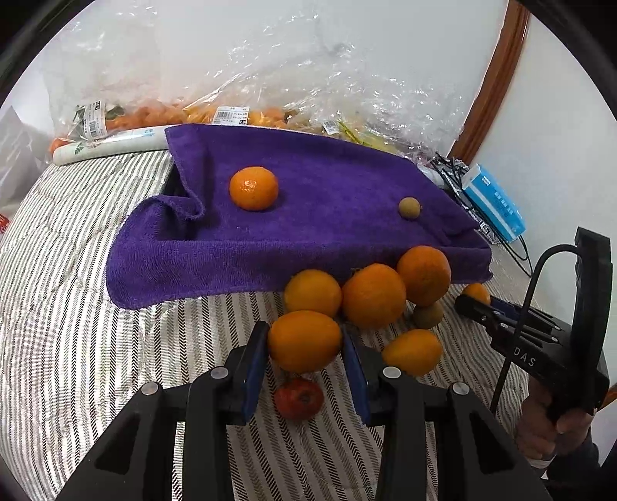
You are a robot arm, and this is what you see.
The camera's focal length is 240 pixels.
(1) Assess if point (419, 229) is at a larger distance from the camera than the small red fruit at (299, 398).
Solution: yes
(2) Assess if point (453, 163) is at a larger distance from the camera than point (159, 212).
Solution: yes
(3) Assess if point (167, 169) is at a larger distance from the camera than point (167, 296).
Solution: yes
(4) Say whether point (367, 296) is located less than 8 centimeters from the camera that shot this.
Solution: no
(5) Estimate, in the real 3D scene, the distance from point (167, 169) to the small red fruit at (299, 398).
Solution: 26.0 centimeters
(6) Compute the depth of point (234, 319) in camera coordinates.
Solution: 13.8 centimeters
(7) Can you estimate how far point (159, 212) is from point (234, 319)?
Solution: 8.3 centimeters
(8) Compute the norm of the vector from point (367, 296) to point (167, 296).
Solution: 12.1 centimeters
